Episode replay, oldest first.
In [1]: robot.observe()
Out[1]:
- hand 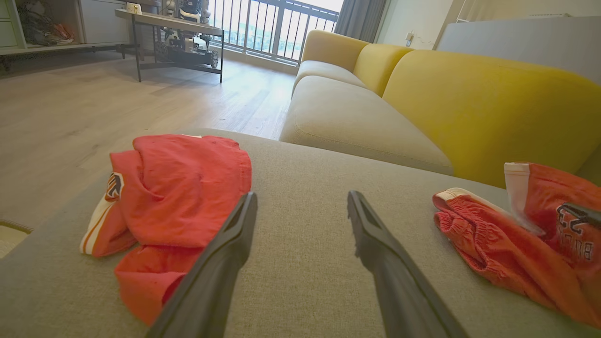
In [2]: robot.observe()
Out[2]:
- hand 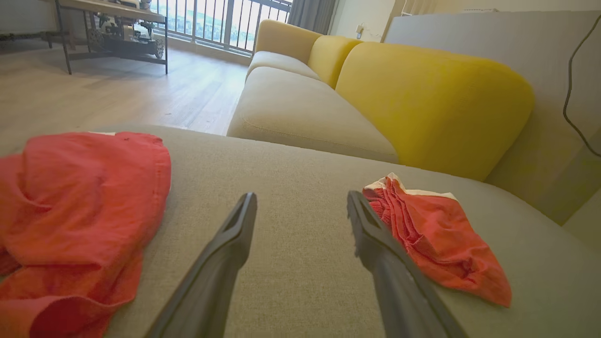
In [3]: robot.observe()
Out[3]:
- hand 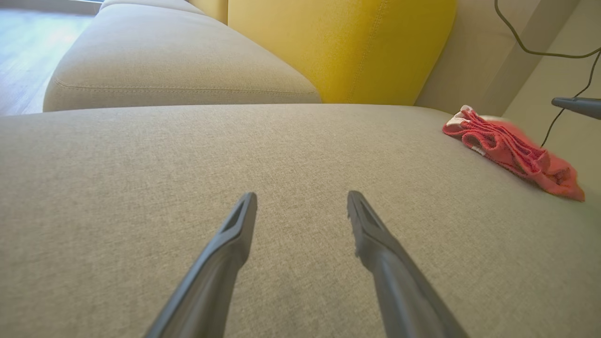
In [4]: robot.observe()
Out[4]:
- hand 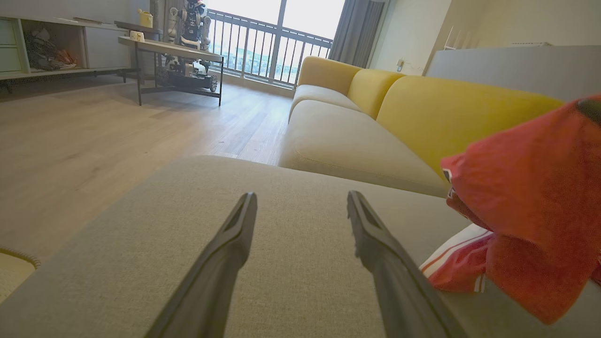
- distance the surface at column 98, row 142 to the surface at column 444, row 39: 238.1 cm
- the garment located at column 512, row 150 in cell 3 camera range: 29.4 cm
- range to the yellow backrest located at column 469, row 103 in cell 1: 79.8 cm
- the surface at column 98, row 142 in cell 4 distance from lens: 116.4 cm
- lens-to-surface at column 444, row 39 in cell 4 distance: 169.9 cm
